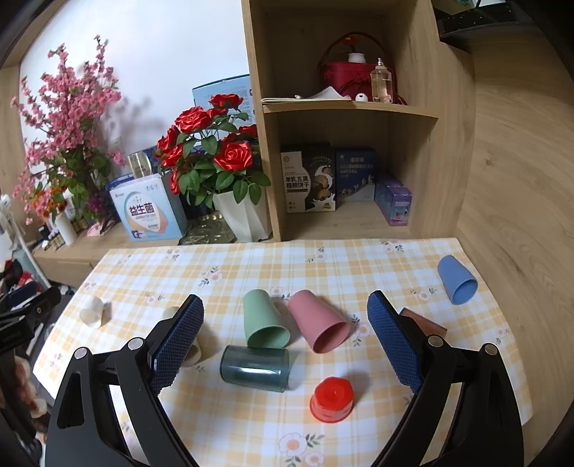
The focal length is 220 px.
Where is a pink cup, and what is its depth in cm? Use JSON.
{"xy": [323, 328], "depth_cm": 30.3}
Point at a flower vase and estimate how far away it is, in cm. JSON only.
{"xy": [250, 222], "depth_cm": 60.4}
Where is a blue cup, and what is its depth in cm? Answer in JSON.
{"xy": [459, 282], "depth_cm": 33.5}
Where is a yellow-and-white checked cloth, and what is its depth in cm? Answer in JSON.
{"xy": [226, 424], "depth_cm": 24.0}
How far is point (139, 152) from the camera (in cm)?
67.2
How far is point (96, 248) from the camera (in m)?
0.778
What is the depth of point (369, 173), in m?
0.754
